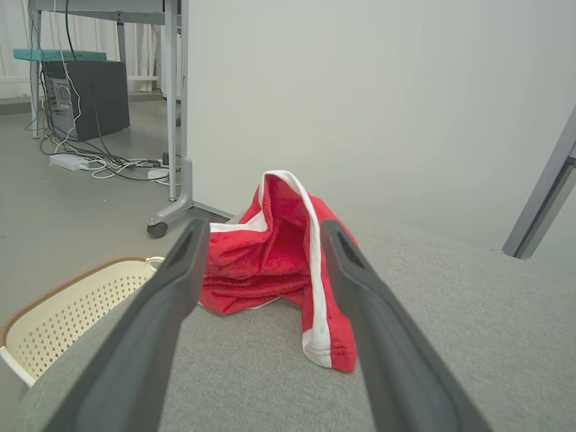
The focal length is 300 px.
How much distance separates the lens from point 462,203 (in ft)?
2.437

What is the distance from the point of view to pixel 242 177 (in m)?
0.995

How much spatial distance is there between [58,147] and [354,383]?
2147mm

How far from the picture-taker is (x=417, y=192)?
2.548 feet

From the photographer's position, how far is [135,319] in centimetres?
6.5

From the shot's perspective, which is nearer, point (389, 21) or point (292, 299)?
point (292, 299)

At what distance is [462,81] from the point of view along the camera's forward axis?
64.7 cm

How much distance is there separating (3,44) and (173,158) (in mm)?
2477

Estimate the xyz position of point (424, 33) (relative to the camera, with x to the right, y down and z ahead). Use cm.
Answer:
(30.1, -40.3, 64.2)

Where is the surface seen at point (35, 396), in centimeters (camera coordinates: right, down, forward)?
(-18.2, 13.1, 19.8)

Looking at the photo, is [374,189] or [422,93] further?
[374,189]

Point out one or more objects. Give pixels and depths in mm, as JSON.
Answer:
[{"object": "garment", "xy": [275, 258], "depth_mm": 274}]

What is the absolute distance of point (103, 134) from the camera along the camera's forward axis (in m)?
1.973

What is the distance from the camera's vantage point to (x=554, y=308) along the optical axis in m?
0.341

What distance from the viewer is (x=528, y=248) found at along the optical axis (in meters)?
0.721

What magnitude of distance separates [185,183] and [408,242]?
878 millimetres

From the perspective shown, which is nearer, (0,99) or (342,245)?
(342,245)

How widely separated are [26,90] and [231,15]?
9.268ft
